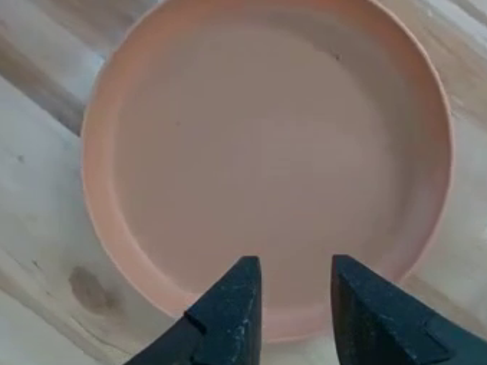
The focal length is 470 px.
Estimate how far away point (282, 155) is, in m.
0.25
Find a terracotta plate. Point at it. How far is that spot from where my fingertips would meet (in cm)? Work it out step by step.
Where the fingertips would meet: at (299, 276), depth: about 10.9 cm
Terracotta plate: at (269, 147), depth: about 25.1 cm
Ahead = object depth - fingertip depth = 25.1 - 10.9 = 14.2 cm
Right of the fingertips: about -0.2 cm
Down from the fingertips: about -4.5 cm
Distance = sqrt(ahead^2 + right^2 + down^2) = sqrt(14.2^2 + (-0.2)^2 + (-4.5)^2) = 14.9 cm
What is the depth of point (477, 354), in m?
0.06
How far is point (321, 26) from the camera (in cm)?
24.4
